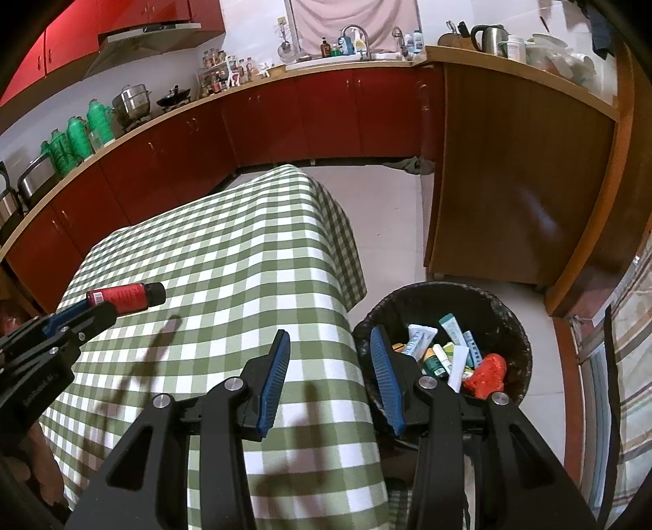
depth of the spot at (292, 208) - 28.6 centimetres
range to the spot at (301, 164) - 181.6 centimetres
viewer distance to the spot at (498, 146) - 45.0 centimetres
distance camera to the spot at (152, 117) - 117.6 centimetres
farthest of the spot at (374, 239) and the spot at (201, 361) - The spot at (374, 239)
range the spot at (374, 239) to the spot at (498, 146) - 70.6 centimetres
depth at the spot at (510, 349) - 25.6 centimetres
